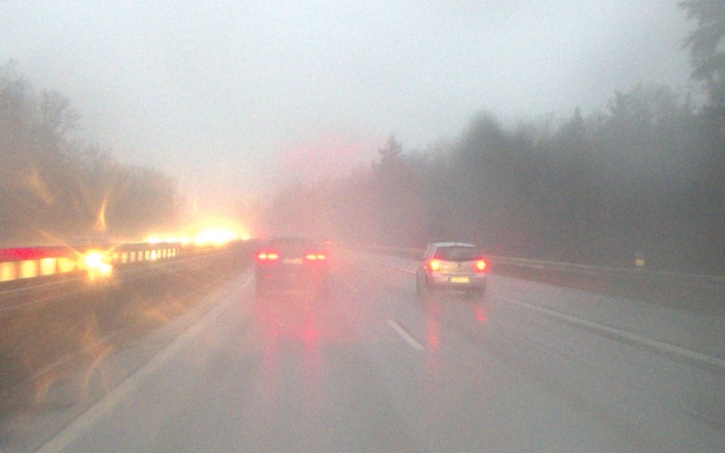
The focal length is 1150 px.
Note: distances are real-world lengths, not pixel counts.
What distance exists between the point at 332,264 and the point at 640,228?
11.0 m

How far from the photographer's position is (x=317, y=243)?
2749 cm

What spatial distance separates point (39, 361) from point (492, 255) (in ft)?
64.2

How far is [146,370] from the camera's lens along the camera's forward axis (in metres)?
13.2

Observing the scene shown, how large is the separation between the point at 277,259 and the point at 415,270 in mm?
4250

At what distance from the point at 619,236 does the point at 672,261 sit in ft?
5.52

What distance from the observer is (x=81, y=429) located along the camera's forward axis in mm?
9198

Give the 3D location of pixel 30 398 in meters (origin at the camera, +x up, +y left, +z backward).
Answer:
(-1.59, 3.21, -11.00)

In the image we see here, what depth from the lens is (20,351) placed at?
445 inches

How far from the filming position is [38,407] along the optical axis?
36.2 ft

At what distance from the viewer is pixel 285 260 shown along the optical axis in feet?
89.8

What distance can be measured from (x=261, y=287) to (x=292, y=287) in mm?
738

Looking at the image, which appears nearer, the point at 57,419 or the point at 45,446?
the point at 45,446

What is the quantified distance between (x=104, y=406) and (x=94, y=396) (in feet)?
2.46

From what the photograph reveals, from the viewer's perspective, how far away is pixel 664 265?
3364 cm

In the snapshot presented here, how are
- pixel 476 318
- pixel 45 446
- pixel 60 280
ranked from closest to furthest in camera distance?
pixel 45 446 < pixel 60 280 < pixel 476 318

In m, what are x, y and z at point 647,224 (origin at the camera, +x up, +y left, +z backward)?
(0.04, -8.34, -33.68)

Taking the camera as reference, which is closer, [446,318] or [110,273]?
[110,273]

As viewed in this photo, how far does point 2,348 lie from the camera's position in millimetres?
11121

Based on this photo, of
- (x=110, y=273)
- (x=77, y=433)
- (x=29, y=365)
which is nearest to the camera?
(x=77, y=433)

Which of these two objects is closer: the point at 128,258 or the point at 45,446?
the point at 45,446

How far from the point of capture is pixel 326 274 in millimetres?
27368

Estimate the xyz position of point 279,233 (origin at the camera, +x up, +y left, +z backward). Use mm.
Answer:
(-170, 1988, -27361)
